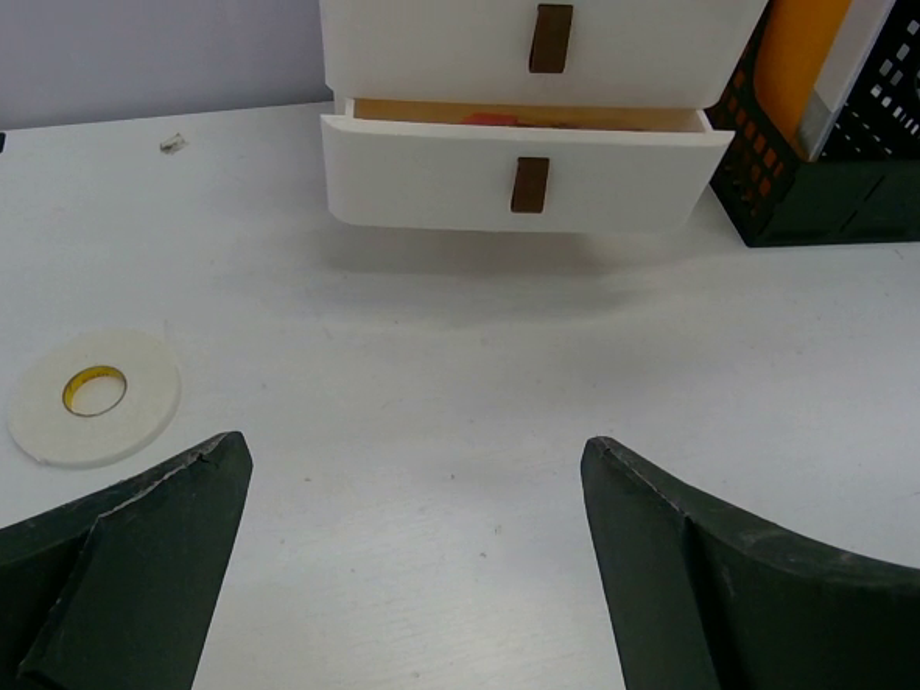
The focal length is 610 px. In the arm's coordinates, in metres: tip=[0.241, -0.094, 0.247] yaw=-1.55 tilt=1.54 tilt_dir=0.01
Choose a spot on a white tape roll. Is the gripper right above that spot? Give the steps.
White tape roll: pixel (61, 436)
Going straight down, the gripper lands at: (390, 669)
Offset right in the image ≈ -0.222 m
Offset up in the image ≈ 0.134 m
Image right, in the arm's axes = (cos(yaw), sin(yaw)) = (cos(-1.55), sin(-1.55)) = (0.021, -1.000)
Image up, in the arm's axes = (-sin(yaw), cos(yaw)) = (1.000, 0.021)
Move = offset right · image right + offset up · image up = -0.222 · (0.021, -1.000) + 0.134 · (1.000, 0.021) = (0.129, 0.225) m
Target = tip + move = (0.241, -0.094) + (0.129, 0.225) = (0.370, 0.131) m
Length of the move = √(0.129² + 0.225²) = 0.259 m
Lined up (within 0.02 m)? 0.259 ≥ 0.02, so no
